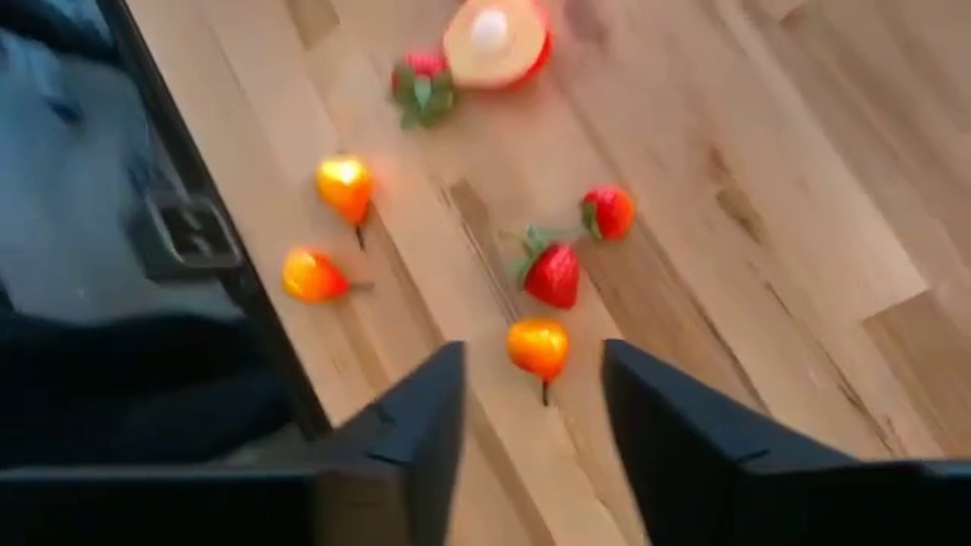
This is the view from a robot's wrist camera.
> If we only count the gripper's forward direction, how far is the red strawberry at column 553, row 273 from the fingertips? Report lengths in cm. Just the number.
12.7
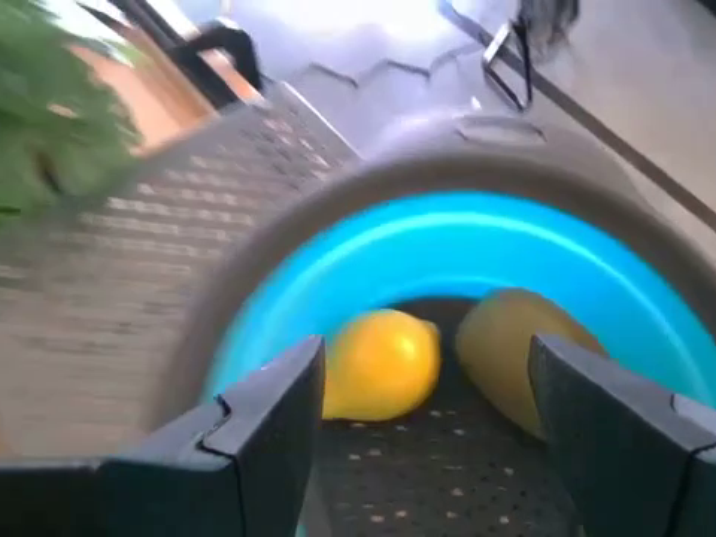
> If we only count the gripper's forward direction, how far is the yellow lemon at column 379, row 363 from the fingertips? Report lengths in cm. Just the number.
6.7
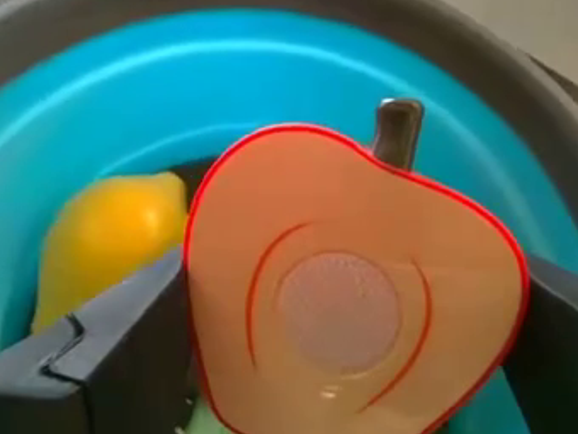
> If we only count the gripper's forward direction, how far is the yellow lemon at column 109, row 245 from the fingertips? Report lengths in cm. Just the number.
3.5
